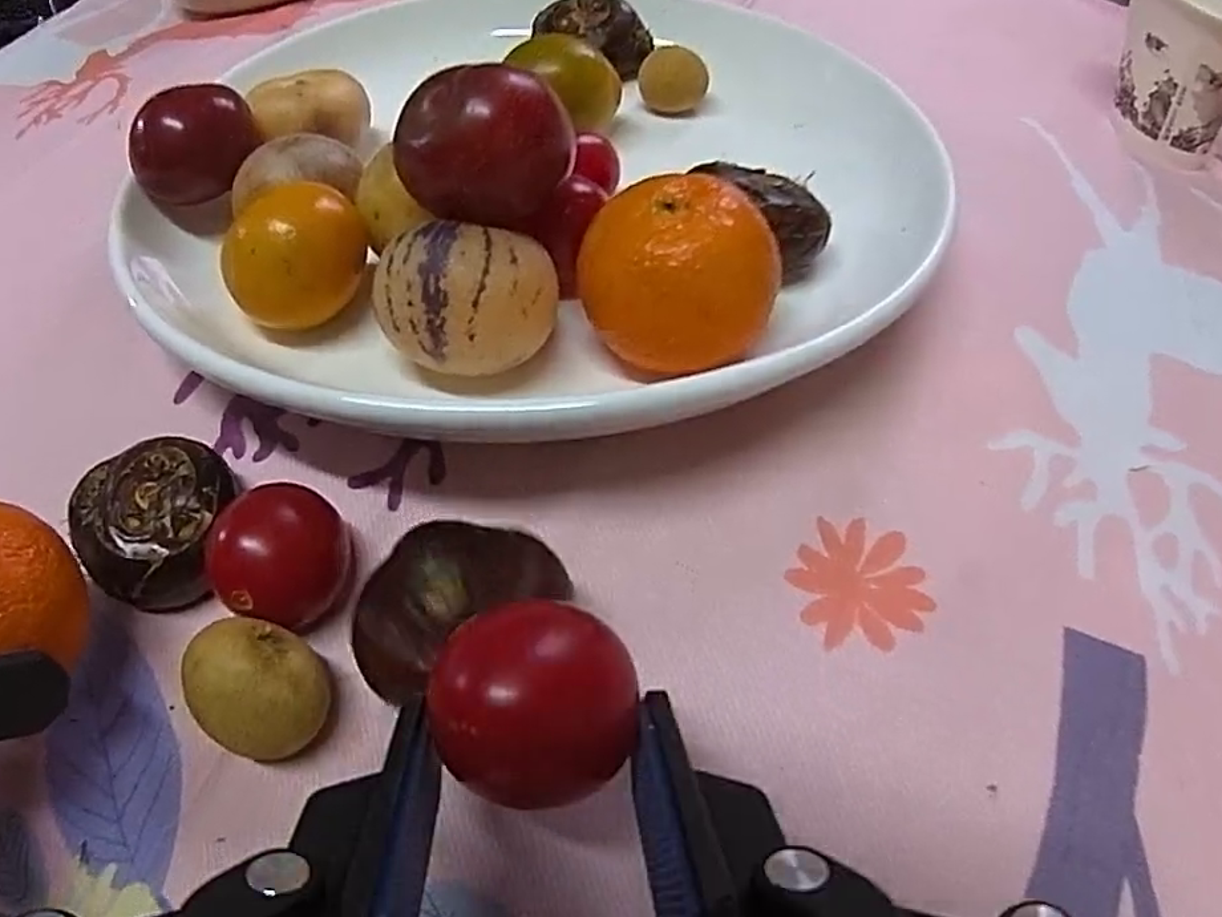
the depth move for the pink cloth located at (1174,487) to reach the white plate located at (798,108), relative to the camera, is farther
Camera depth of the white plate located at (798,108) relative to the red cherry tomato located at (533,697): farther.
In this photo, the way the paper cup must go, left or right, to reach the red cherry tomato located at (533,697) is left.
